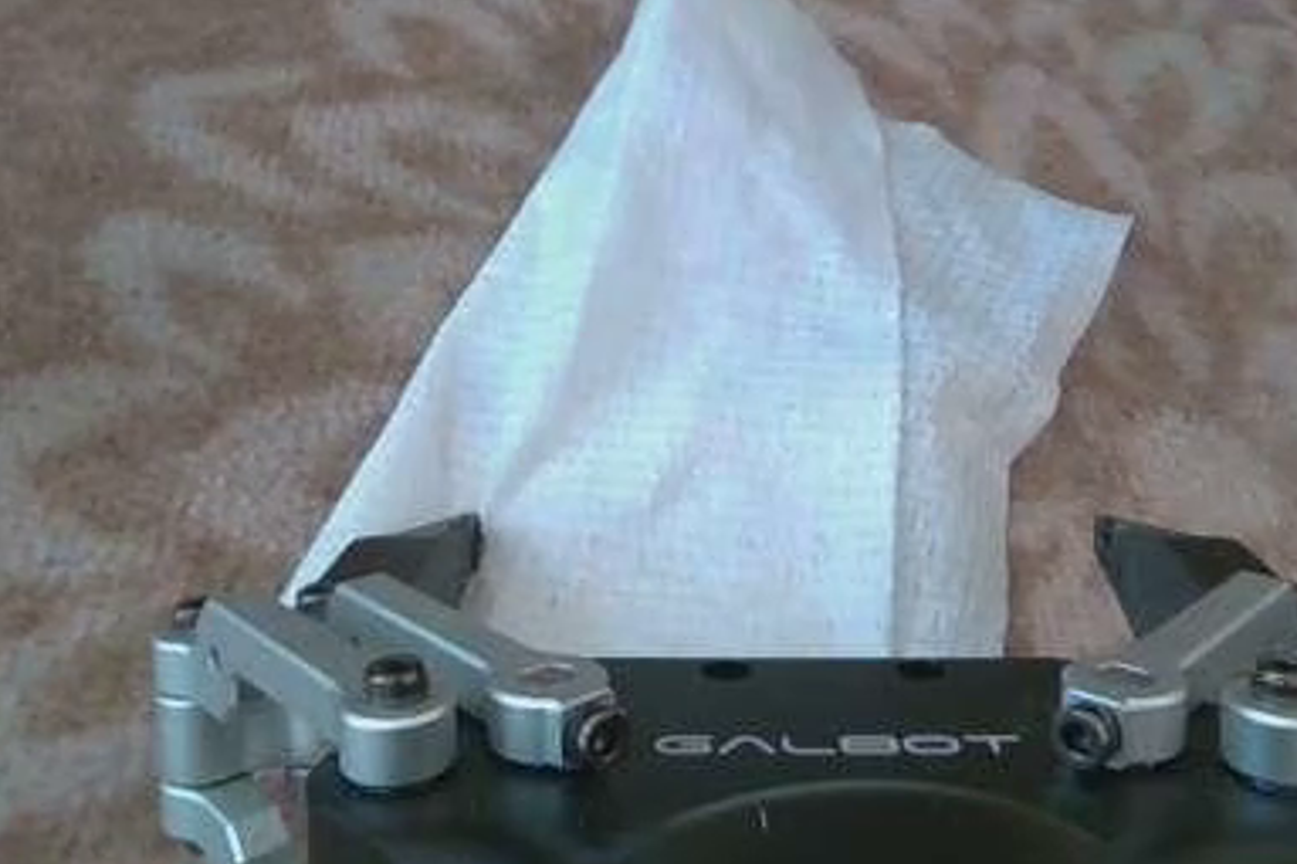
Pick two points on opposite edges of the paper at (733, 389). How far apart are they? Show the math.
True size ≈ 10.8 cm
Endpoints: (495, 250), (1004, 548)
Size in the image = √((1004 - 495)² + (548 - 250)²) = 590 px
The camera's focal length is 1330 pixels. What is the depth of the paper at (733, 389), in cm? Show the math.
Depth = focal length × true size / size in the image = 1330 × 10.8 / 590 = 24.3 cm
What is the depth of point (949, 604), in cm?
21.5
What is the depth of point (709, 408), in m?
0.231
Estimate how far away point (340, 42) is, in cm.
30.9
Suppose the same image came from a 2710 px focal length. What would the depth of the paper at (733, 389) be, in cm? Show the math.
Depth = focal length × true size / size in the image = 2710 × 10.8 / 590 = 49.6 cm
